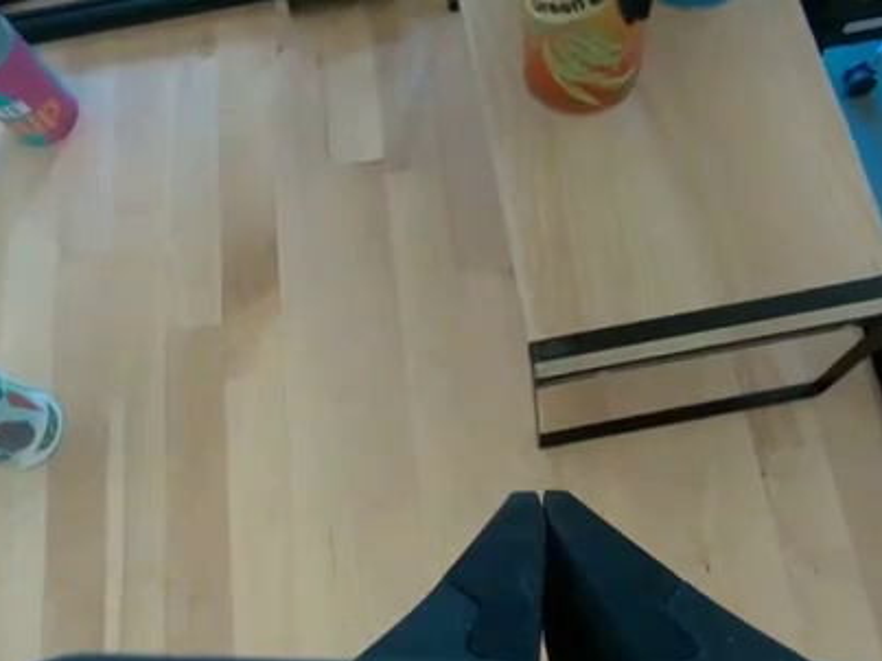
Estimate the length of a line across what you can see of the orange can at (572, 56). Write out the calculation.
Real span ~ 6.3 cm
Endpoints: (526, 56), (642, 56)
Span in pixels = 642 - 526 = 116 px
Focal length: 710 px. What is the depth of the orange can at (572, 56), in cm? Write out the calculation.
Depth = focal length * real span / span in pixels = 710 * 6.3 / 116 = 38.6 cm
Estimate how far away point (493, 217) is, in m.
0.566
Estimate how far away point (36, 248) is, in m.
0.599
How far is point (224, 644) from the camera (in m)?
0.491
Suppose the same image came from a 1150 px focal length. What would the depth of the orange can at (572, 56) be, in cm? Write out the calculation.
Depth = focal length * real span / span in pixels = 1150 * 6.3 / 116 = 62.5 cm
